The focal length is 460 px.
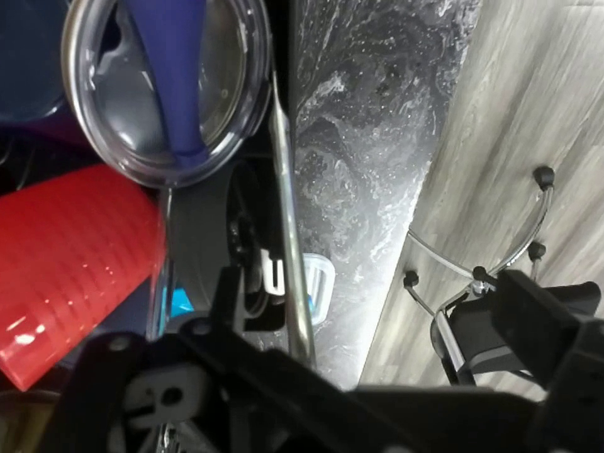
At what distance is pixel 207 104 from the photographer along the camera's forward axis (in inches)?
7.33

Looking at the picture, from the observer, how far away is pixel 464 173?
1.66 m

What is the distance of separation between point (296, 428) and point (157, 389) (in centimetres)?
4.4

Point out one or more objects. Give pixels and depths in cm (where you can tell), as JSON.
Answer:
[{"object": "thin metal utensil", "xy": [291, 251]}, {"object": "red cup", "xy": [55, 264], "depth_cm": 17.3}, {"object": "clear round lid", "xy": [237, 82]}, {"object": "purple handle", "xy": [170, 70], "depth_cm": 16.3}]

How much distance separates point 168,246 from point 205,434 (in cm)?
10.3

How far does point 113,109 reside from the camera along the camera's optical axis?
154 millimetres

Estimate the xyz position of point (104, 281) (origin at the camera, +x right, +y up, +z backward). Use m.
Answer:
(-0.082, -0.023, -0.188)

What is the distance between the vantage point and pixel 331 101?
1.206ft

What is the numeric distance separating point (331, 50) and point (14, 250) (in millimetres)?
250

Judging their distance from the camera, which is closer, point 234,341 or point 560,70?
point 234,341

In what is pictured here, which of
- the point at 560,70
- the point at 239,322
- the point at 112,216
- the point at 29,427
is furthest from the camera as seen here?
the point at 560,70

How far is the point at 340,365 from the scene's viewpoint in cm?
75.4

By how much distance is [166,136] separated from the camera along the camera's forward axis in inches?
6.91

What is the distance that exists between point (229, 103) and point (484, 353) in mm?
1350

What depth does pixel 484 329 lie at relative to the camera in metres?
1.38

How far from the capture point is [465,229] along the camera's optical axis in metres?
1.91

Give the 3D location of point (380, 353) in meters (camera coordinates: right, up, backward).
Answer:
(0.453, -0.735, -2.676)

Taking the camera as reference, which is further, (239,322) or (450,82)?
(450,82)
